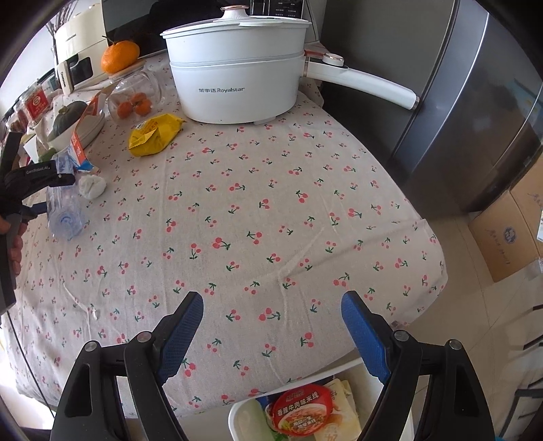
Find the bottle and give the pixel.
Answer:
(65, 216)

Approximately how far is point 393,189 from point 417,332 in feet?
1.514

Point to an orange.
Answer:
(119, 55)

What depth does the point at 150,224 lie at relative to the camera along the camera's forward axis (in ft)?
0.696

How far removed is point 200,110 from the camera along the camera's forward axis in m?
0.262

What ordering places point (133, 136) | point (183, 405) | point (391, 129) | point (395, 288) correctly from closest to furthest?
point (183, 405) < point (395, 288) < point (133, 136) < point (391, 129)

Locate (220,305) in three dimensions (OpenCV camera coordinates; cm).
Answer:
(-4.7, 6.0, 17.7)

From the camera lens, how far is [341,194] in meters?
0.241

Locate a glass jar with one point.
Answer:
(136,92)

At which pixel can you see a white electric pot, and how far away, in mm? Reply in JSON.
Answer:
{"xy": [237, 81], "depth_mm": 216}

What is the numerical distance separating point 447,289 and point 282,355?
26.81 inches

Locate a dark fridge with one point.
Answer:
[458,102]

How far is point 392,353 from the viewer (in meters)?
0.063

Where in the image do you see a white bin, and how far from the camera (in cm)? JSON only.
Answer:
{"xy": [237, 414], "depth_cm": 16.7}

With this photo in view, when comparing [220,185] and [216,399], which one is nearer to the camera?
[216,399]

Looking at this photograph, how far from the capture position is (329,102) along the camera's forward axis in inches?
22.27

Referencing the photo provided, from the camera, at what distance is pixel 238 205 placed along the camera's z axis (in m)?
0.227

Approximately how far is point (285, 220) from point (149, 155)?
23.6 cm

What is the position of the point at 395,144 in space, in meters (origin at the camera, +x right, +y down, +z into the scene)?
(0.265, -0.202, 0.364)

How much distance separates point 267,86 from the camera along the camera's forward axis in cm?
23.8

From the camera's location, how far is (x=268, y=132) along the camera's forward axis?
0.293 meters

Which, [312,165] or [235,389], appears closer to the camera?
[235,389]

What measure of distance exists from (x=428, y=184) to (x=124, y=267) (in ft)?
1.915
